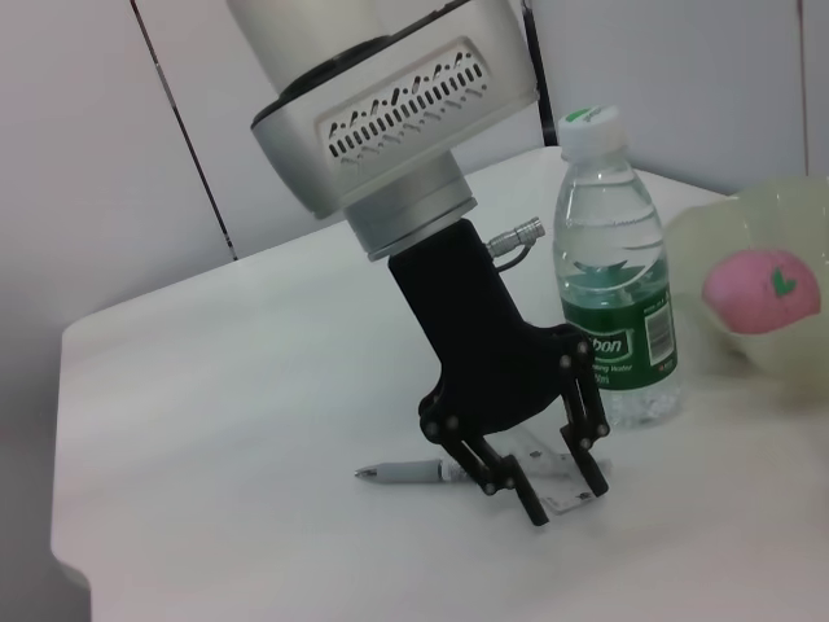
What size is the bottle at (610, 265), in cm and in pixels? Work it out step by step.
Physical size ≈ 18.2 cm
Edge pixels: (591, 107), (631, 426)
Size in pixels = √((631 − 591)² + (426 − 107)²) = 321 px
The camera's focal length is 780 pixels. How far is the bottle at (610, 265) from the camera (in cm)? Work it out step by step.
Distance = focal length × physical size / size in pixels = 780 × 18.2 / 321 = 44.2 cm
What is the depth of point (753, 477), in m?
0.400
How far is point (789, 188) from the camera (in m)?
0.569
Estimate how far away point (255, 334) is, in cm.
69.9
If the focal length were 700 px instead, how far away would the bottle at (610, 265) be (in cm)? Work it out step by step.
Distance = focal length × physical size / size in pixels = 700 × 18.2 / 321 = 39.7 cm
